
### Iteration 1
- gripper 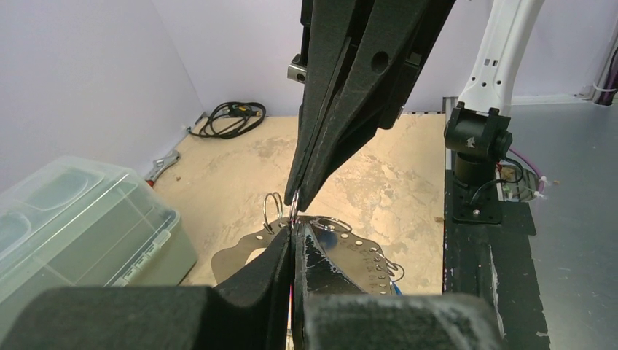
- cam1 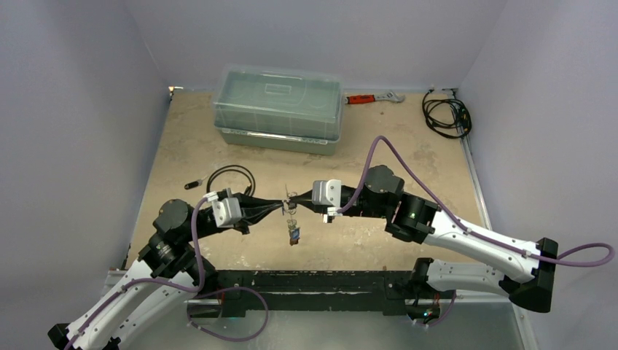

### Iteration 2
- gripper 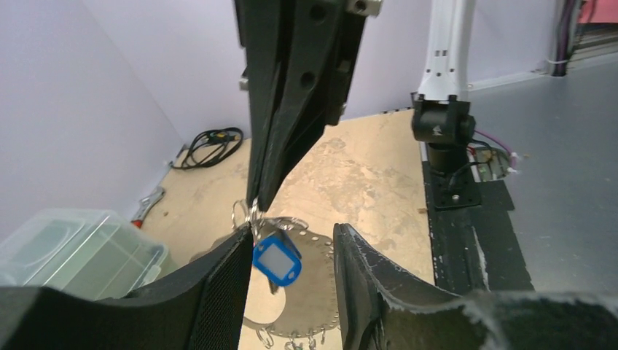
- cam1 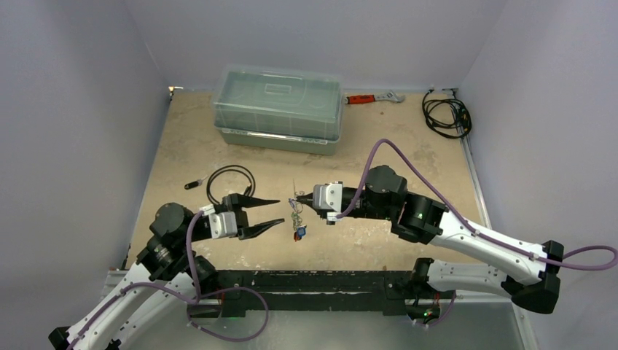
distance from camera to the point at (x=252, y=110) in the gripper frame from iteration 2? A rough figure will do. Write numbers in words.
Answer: seventeen centimetres
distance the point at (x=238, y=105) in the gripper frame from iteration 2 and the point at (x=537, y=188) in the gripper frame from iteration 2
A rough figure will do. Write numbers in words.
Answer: seventy-four centimetres
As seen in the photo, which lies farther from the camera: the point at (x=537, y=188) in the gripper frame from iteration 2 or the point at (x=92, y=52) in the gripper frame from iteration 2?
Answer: the point at (x=92, y=52) in the gripper frame from iteration 2
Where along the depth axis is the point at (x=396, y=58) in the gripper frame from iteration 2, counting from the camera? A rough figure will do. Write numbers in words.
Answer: seventy-four centimetres
